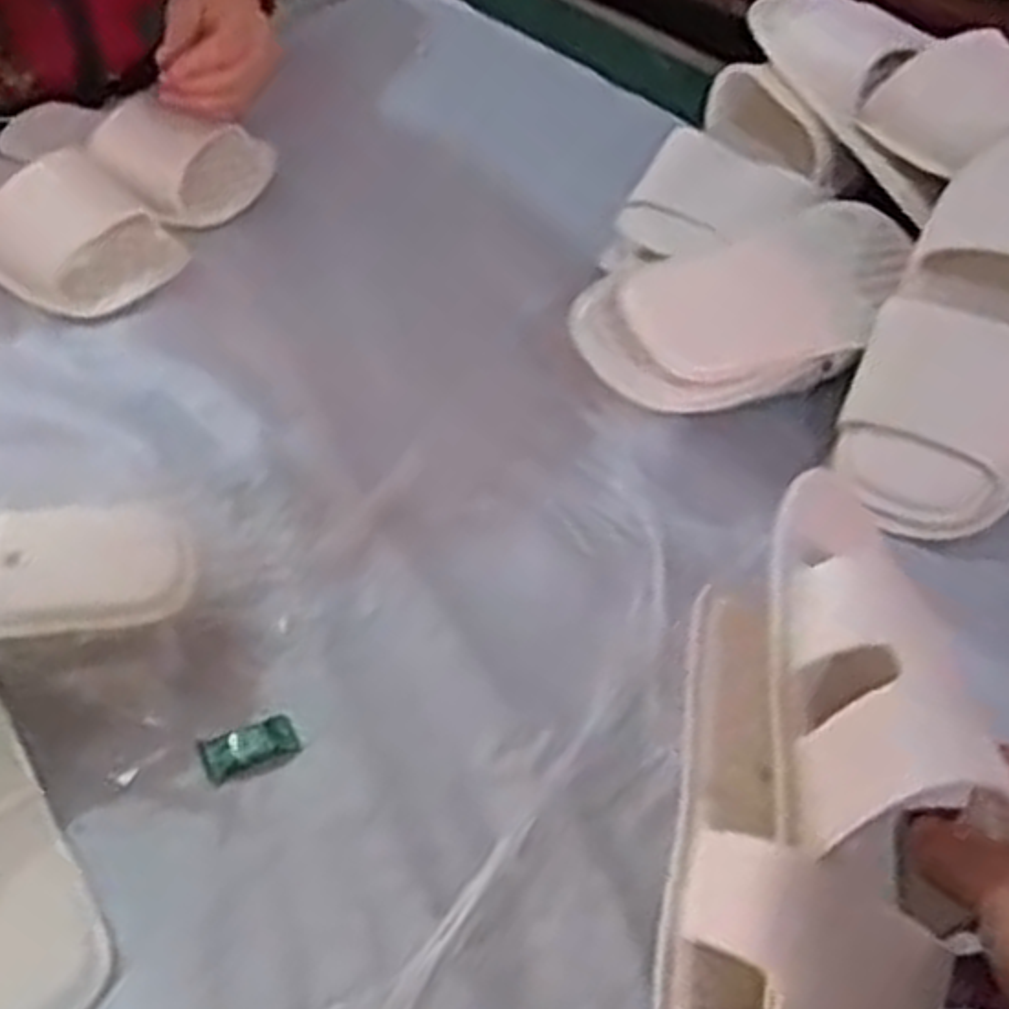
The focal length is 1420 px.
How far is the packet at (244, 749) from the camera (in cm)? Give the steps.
Edge pixels: (202, 766), (297, 732)
Actual span ≈ 4.8 cm
Span in pixels = sqrt((297 - 202)^2 + (766 - 732)^2) = 101 px
Distance = focal length * actual span / span in pixels = 1420 * 4.8 / 101 = 67.5 cm
